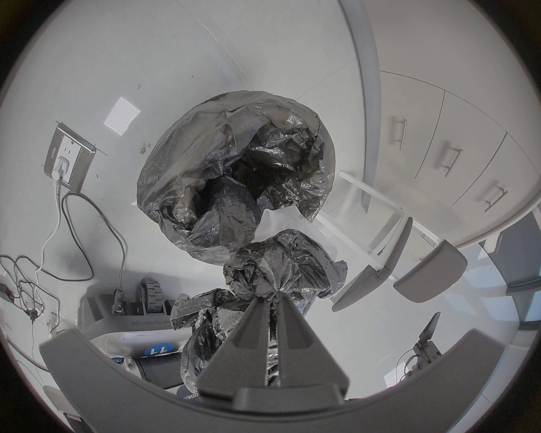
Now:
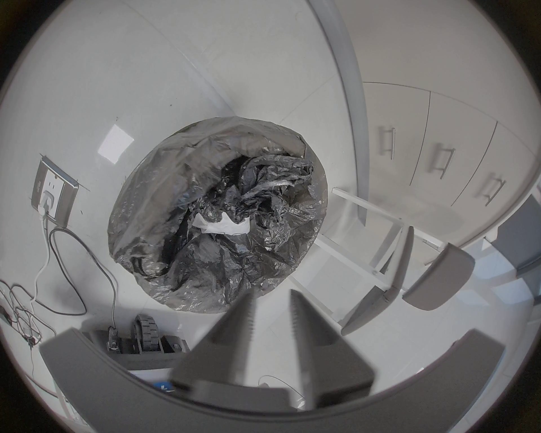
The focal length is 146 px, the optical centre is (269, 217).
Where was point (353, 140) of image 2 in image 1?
[365, 126]
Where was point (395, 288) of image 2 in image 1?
[387, 269]
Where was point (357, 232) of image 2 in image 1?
[359, 218]
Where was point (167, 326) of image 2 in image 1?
[170, 290]
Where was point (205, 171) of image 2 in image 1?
[241, 133]
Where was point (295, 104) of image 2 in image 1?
[311, 84]
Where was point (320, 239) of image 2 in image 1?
[324, 217]
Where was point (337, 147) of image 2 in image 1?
[348, 130]
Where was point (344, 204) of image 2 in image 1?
[349, 188]
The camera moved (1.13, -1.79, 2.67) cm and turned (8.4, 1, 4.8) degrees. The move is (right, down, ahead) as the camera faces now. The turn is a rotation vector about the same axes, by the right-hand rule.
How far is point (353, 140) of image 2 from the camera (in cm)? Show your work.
Match in image 1: (365, 126)
Lens distortion: too large to triangulate
Estimated depth ≈ 63.9 cm
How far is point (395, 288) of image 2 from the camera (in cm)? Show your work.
Match in image 1: (387, 269)
Lens distortion: too large to triangulate
Estimated depth ≈ 24.9 cm
